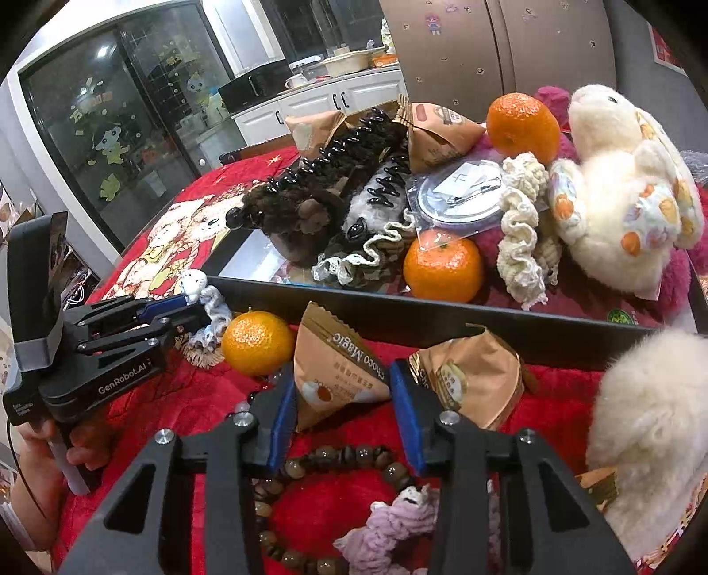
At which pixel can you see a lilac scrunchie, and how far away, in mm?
(389, 526), 67 mm

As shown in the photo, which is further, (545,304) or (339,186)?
(339,186)

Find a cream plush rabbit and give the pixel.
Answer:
(619, 195)

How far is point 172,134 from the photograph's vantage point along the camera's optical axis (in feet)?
4.278

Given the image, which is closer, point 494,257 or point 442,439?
point 442,439

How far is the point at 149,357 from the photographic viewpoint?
119mm

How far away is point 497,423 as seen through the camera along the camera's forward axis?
0.077m

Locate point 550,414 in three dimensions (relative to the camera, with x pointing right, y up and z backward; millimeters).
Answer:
(88, -51, -84)

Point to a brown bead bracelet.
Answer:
(309, 464)

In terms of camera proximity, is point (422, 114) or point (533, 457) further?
point (422, 114)

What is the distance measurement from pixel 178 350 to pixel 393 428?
0.551 ft

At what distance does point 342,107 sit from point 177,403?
1.689 m

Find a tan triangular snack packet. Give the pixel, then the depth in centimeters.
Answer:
(336, 376), 9.9 centimeters

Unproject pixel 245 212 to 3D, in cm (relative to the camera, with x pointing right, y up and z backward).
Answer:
(-5.0, 4.1, -12.5)

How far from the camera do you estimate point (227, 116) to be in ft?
5.433

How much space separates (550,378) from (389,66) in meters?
1.610

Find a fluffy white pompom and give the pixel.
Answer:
(650, 420)

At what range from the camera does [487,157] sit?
0.388 ft

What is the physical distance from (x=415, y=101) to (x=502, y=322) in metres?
1.133

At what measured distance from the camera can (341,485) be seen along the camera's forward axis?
9.6cm

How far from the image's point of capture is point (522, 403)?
0.093m

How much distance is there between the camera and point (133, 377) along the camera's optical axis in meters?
0.108
